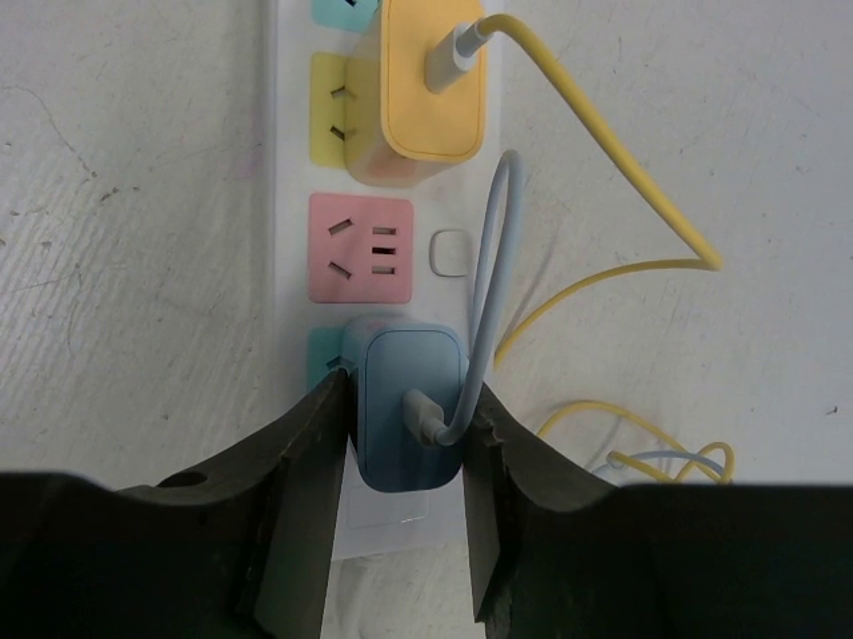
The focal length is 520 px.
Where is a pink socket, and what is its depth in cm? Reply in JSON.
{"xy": [361, 248], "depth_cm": 16.3}
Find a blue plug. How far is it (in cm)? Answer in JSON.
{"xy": [407, 406], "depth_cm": 12.7}
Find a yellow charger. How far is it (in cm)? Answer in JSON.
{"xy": [429, 87], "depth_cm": 11.7}
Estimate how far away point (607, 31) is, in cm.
21.3
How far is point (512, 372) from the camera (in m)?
0.21
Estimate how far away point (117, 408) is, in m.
0.16
